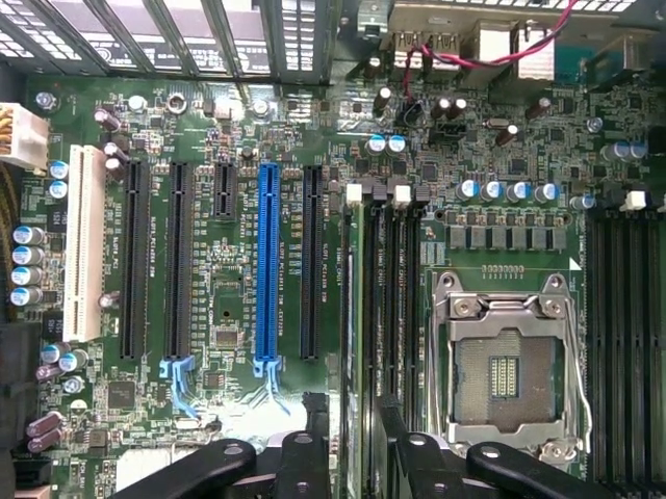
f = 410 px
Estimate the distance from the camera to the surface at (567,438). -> 20.3 cm
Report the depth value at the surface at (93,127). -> 19.5 cm
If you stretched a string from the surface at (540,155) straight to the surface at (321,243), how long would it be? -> 12.4 cm
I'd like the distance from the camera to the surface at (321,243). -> 20.0 cm
